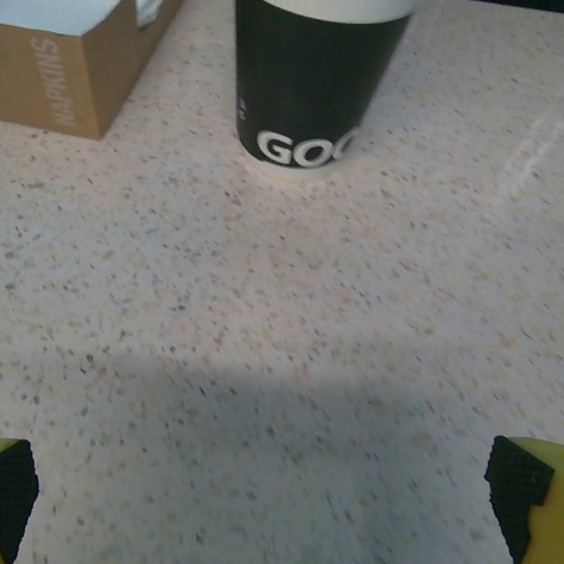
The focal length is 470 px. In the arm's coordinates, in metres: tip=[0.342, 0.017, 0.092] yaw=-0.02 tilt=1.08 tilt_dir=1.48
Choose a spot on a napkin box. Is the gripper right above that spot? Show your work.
Napkin box: pixel (14, 59)
Spot straight below the gripper: (231, 525)
Gap right in the picture ≈ -0.114 m
Gap up in the picture ≈ 0.196 m
Picture right, in the arm's axes = (cos(yaw), sin(yaw)) = (cos(-0.02), sin(-0.02)) = (1.000, -0.020)
Picture up, in the arm's axes = (-sin(yaw), cos(yaw)) = (0.020, 1.000)
Move = gap right × picture right + gap up × picture up = -0.114 × (1.000, -0.020) + 0.196 × (0.020, 1.000) = (-0.110, 0.198) m
New position = tip + move = (0.342, 0.017) + (-0.110, 0.198) = (0.232, 0.215) m
Length of the move = √((-0.110)² + 0.198²) = 0.227 m
Lined up (within 0.02 m)? 0.227 ≥ 0.02, so no
